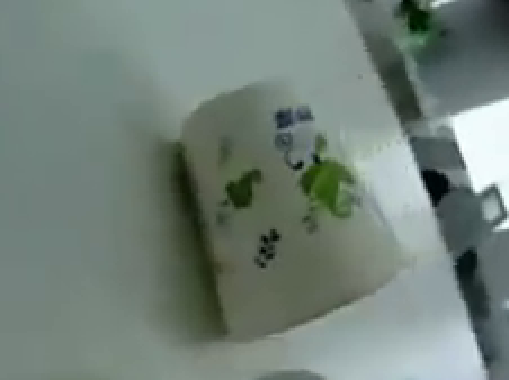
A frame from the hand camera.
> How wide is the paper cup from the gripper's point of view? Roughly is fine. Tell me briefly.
The true width of the paper cup is 0.06 metres.
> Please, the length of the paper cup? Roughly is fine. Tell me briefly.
Measured end to end, the paper cup is approximately 0.08 metres.
